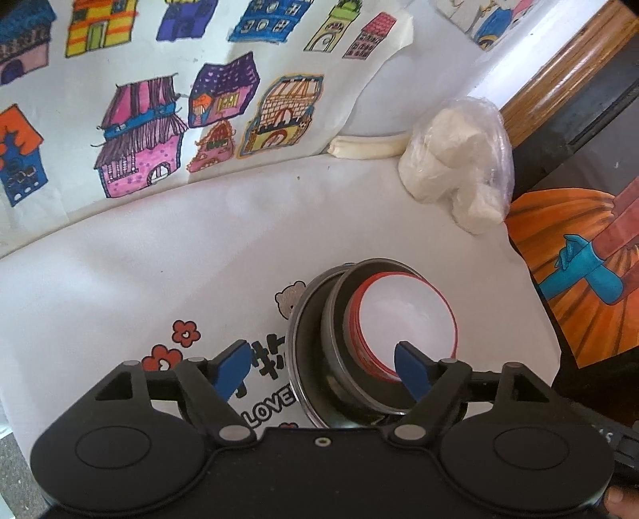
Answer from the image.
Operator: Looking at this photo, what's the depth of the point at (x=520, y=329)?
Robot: 42.0 cm
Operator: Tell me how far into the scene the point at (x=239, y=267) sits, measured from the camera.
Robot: 24.9 cm
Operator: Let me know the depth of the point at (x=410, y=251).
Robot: 36.5 cm
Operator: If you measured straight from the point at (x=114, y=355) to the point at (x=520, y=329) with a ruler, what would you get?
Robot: 54.5 cm
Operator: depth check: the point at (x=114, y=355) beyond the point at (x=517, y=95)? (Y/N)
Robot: N
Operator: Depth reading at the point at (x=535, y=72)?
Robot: 35.3 cm
